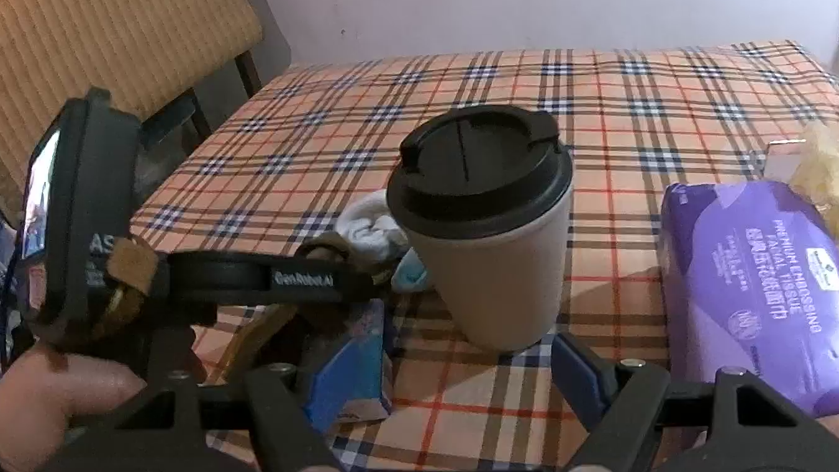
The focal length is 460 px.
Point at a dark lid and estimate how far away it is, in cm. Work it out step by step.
Location: (481, 171)
Edges: (387, 188), (569, 155)
Span in the image = √((569 − 387)² + (188 − 155)²) = 185 px
Physical span ≈ 8.5 cm
Depth = focal length × physical span / span in the image = 460 × 8.5 / 185 = 21.1 cm
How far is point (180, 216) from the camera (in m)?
0.437
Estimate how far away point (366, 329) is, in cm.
26.1
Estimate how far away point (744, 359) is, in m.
0.152
